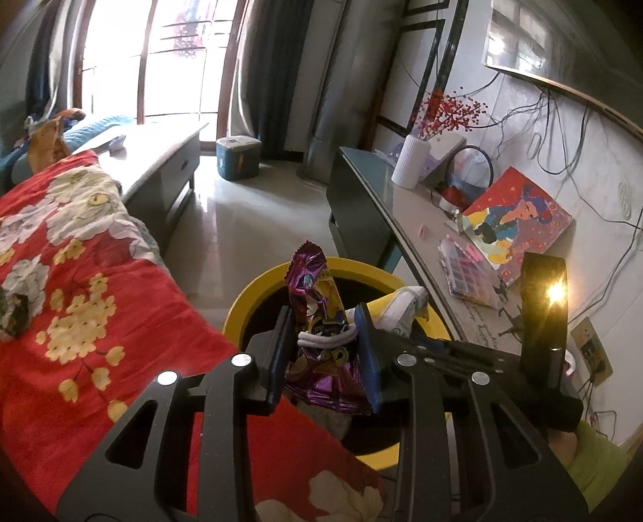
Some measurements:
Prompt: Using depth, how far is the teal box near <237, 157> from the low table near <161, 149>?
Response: The actual distance between the teal box near <237, 157> and the low table near <161, 149> is close to 68.0 centimeters.

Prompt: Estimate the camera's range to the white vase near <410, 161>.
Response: From the viewpoint of this photo, the white vase near <410, 161> is 80.3 centimeters away.

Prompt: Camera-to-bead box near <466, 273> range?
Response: Relative to the camera, the bead box near <466, 273> sits at a depth of 49.1 centimeters.

